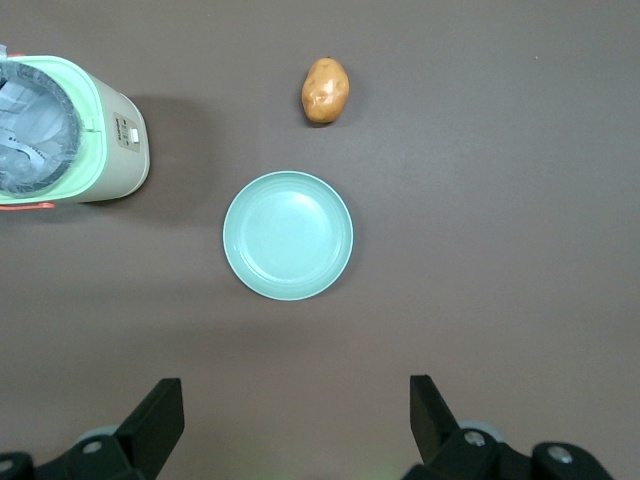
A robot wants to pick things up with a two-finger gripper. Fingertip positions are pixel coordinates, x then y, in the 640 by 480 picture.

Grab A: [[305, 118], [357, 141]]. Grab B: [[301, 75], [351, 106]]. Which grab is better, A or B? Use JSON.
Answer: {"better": "B", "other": "slips"}

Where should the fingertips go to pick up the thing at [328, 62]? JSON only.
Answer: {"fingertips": [[299, 82], [351, 106]]}

